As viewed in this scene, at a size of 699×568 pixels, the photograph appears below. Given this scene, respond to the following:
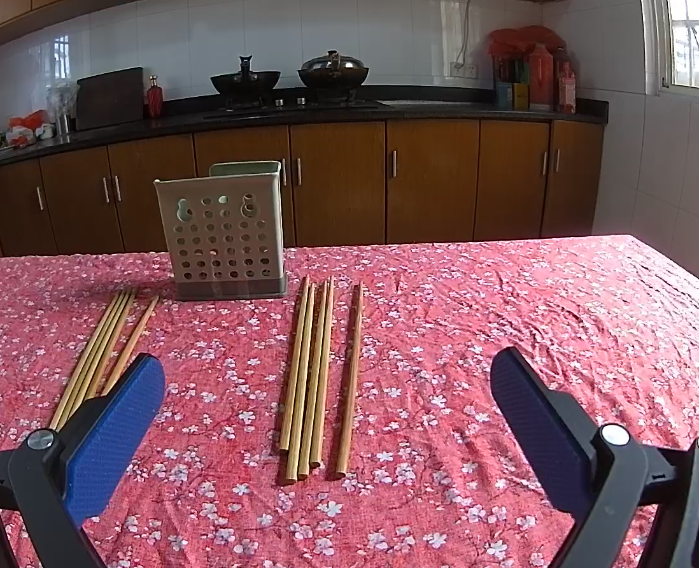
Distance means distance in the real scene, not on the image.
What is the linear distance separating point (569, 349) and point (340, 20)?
1.996m

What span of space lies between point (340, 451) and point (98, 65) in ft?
7.574

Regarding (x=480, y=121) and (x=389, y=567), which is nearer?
(x=389, y=567)

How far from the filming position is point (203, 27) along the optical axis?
1.617 meters

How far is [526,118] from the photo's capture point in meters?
1.523

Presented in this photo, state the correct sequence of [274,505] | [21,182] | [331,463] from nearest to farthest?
[274,505] → [331,463] → [21,182]

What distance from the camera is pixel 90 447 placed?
67 millimetres

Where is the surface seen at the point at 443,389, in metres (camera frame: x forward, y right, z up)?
(0.310, 0.077, -0.087)

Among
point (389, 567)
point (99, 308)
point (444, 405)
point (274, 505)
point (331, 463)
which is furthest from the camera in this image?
point (99, 308)

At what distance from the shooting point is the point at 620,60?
1.340m

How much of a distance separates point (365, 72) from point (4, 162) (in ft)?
5.786

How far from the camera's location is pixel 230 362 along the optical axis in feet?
1.116

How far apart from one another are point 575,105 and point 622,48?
420 mm

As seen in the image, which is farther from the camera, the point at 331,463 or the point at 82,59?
the point at 82,59

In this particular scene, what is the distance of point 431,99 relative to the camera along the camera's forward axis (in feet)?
6.433

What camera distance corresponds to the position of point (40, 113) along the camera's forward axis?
5.192 feet

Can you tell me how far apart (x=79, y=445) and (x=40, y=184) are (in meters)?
1.876

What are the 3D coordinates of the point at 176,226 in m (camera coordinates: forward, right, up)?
(0.392, -0.186, 0.059)

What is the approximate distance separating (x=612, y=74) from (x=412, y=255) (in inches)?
70.69

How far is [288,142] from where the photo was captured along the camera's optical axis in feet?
4.732

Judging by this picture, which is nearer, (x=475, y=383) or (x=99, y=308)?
(x=475, y=383)

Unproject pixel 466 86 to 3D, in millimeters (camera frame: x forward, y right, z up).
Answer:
(1959, 684, 1100)

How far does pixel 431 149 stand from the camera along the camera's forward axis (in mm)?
1535
